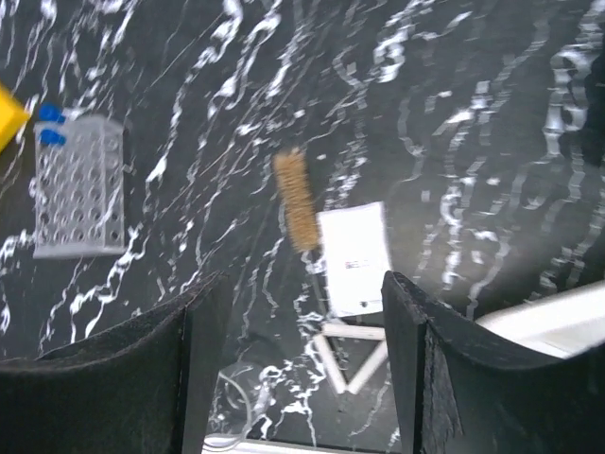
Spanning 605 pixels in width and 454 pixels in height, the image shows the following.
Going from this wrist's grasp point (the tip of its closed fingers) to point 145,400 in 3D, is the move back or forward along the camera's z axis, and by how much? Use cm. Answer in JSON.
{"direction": "back", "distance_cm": 7.3}

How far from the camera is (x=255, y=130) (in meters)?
0.41

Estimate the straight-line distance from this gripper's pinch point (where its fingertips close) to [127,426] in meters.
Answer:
0.09

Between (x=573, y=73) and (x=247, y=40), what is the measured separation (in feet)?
1.00

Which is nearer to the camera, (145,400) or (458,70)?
(145,400)

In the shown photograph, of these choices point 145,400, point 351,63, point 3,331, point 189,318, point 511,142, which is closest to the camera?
point 145,400

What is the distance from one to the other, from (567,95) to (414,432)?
35.9 centimetres

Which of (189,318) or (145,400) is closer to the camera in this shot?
(145,400)

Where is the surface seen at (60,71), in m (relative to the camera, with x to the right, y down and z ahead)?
(-0.266, -0.172, 0.466)

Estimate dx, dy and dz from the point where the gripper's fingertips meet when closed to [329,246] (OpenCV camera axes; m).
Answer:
(0.024, -0.001, 0.227)

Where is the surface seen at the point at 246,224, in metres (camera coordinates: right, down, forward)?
(-0.053, -0.002, 0.398)

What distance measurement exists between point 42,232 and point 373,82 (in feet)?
1.20

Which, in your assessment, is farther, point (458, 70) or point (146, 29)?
point (146, 29)

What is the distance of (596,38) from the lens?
1.112 ft

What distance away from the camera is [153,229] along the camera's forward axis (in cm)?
42.2

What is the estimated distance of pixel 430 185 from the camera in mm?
361

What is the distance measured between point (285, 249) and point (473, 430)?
0.33 metres

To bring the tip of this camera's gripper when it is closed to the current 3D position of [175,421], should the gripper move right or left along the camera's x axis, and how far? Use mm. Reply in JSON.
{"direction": "left", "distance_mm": 29}

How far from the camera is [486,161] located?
351 mm

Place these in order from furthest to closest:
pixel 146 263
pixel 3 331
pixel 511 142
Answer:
pixel 3 331 → pixel 146 263 → pixel 511 142

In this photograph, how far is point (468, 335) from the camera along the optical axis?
0.08 meters

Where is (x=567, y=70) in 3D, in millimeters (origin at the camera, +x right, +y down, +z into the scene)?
(231, -137, 342)

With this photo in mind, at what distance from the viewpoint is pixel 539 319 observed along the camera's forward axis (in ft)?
0.66

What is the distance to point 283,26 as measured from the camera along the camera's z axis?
409mm

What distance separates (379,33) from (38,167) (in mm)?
385

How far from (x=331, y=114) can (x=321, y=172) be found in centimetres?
5.6

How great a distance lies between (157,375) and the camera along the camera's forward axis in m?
0.08
